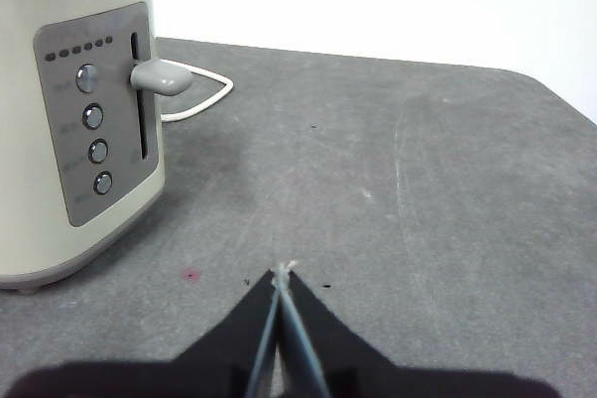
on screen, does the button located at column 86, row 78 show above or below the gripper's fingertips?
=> Above.
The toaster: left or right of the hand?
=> Left.
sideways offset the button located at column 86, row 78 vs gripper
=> 10.1 cm left.
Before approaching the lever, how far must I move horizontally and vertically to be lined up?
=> 7.2 cm left, 4.3 cm up.
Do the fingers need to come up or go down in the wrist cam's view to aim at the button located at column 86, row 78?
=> Up.
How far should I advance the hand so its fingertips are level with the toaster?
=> 10.5 cm.
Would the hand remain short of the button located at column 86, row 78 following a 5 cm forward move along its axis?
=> Yes.
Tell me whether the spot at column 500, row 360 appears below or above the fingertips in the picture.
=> Below.
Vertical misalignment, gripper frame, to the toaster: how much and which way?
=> 4.8 cm up.
